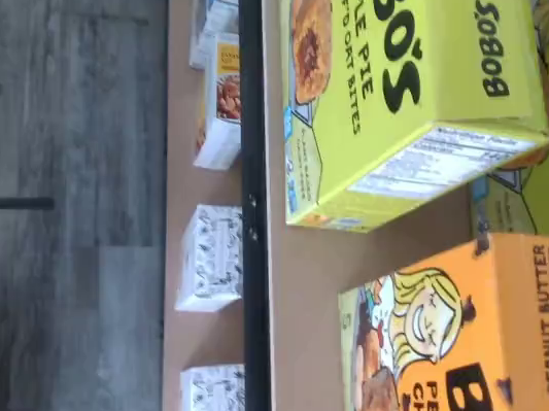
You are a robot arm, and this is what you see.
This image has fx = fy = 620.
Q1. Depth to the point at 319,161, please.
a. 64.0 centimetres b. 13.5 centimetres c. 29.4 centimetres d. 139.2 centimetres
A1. c

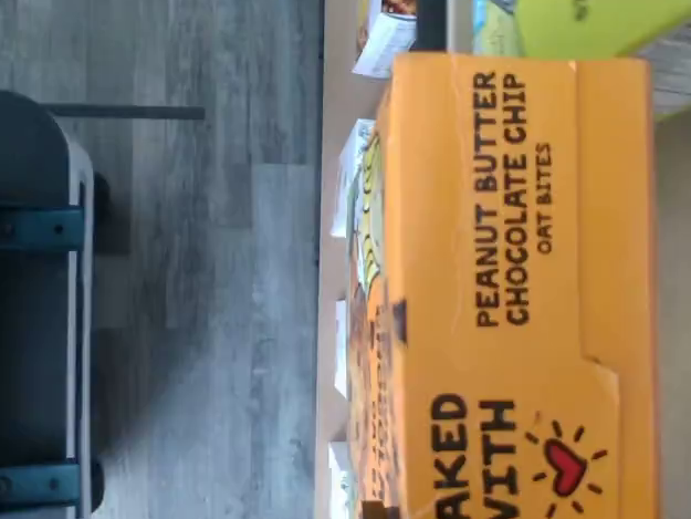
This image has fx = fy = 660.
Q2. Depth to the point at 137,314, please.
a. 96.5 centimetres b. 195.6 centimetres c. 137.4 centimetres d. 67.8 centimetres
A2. a

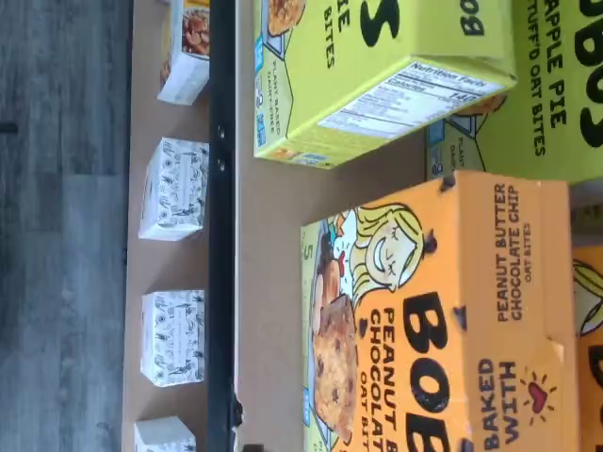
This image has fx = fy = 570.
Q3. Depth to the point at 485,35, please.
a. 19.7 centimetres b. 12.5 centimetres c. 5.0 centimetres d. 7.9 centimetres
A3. a

